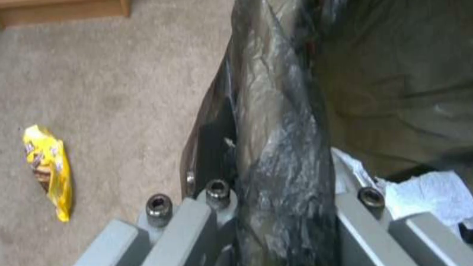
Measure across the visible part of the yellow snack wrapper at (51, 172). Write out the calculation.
Real size ≈ 7.3 cm
Edges: (35, 177), (69, 168)
Apparent size = √((69 - 35)² + (177 - 168)²) = 35 px
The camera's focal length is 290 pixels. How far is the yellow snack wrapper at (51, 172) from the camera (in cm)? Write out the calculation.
Distance = focal length · real size / apparent size = 290 · 7.3 / 35 = 60.5 cm
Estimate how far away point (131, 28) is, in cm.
85.0
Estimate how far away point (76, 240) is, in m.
0.539
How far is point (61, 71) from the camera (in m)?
0.768
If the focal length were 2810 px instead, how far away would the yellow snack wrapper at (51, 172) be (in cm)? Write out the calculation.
Distance = focal length · real size / apparent size = 2810 · 7.3 / 35 = 586.1 cm
